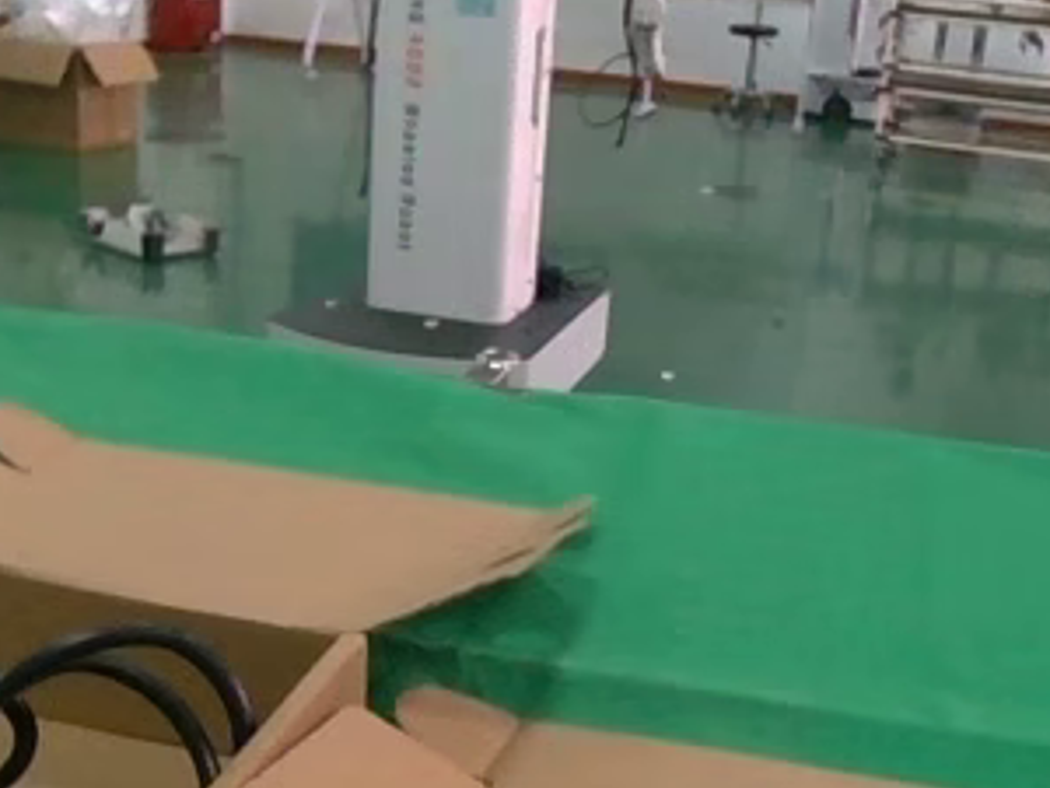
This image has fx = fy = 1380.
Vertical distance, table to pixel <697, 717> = 0.0 inches.
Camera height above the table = 10.7 inches.
